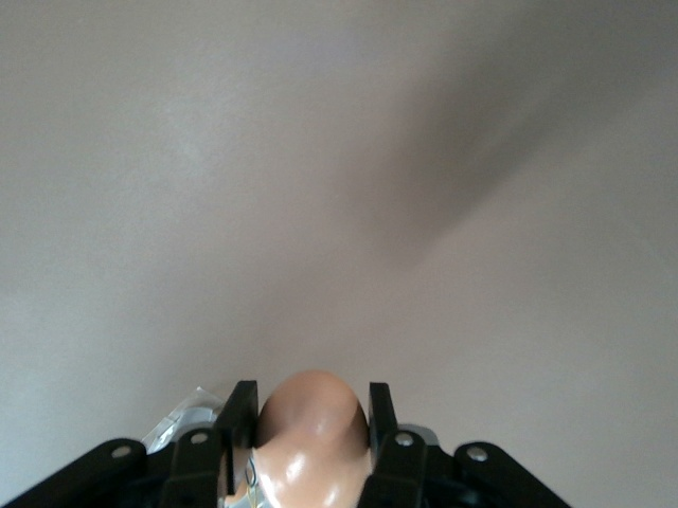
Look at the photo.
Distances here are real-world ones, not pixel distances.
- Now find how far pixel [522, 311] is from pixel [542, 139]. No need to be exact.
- roughly 0.15 m
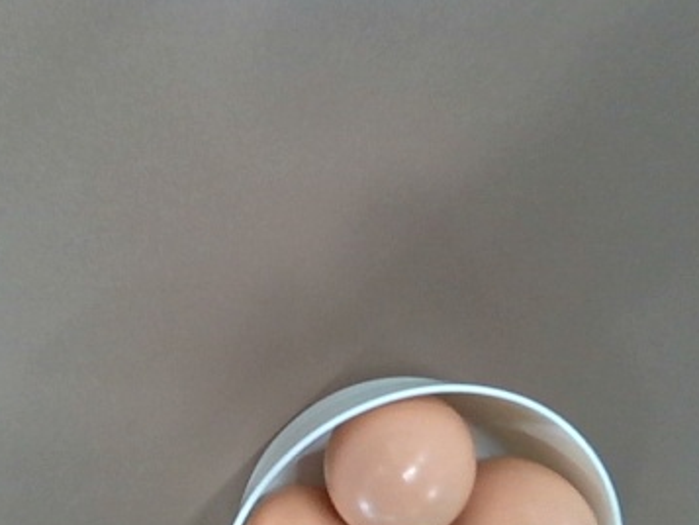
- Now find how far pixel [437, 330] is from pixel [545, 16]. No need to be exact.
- roughly 0.10 m
